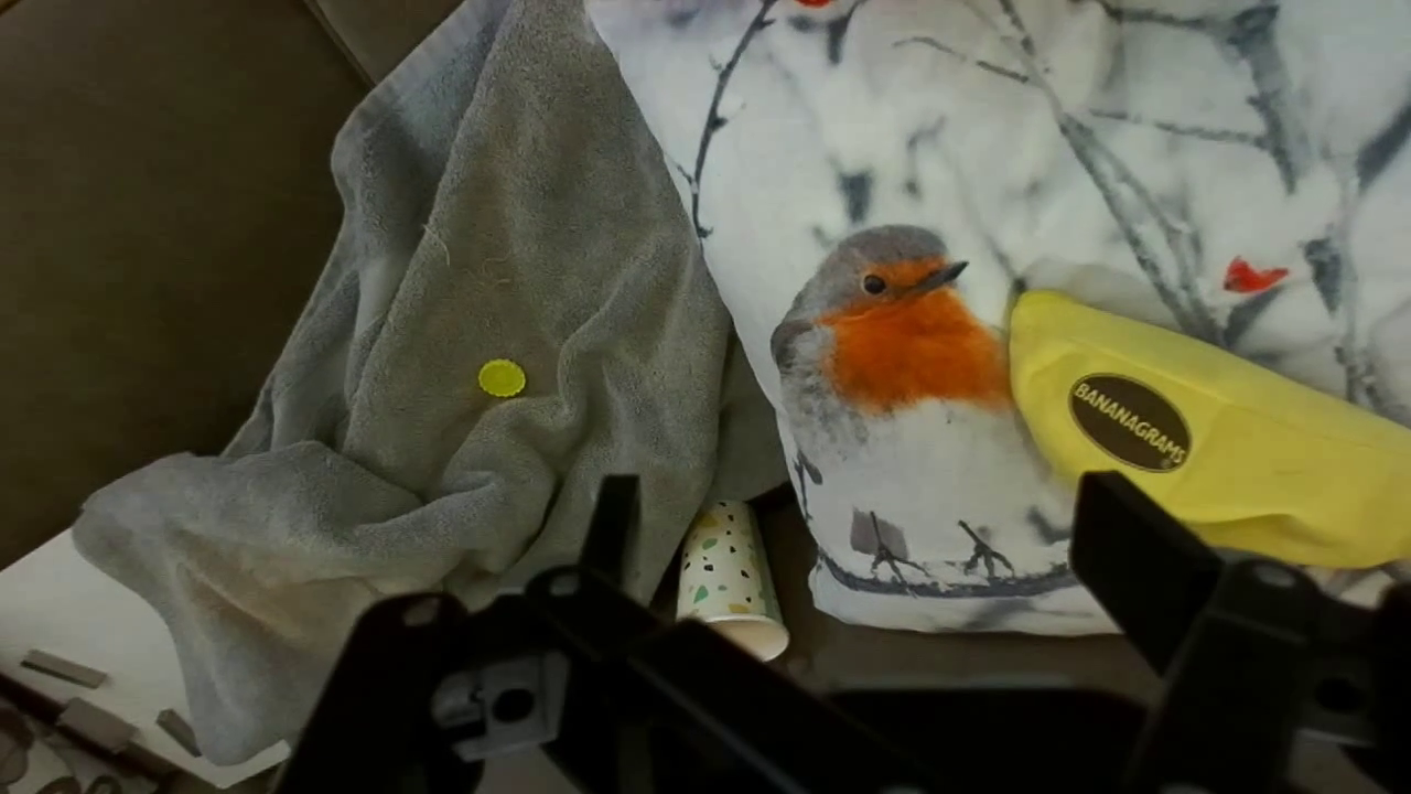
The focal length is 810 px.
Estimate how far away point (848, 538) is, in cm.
47.3
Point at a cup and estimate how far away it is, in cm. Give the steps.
Pixel: (728, 569)
Opposite edges: (676, 600), (769, 573)
Size in the image = sqrt((769 - 676)^2 + (600 - 573)^2) = 97 px
Actual size: about 7.2 cm
Distance = focal length * actual size / size in the image = 810 * 7.2 / 97 = 60.1 cm
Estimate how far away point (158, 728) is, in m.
0.69
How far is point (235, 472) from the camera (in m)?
0.51
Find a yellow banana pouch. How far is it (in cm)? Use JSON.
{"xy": [1223, 429], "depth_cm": 30.9}
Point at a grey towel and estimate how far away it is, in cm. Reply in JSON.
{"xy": [550, 255], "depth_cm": 53.6}
